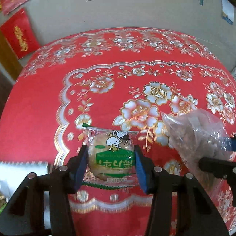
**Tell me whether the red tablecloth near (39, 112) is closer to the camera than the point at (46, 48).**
yes

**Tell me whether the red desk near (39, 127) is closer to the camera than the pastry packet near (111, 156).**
no

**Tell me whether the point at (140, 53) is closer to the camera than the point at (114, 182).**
no

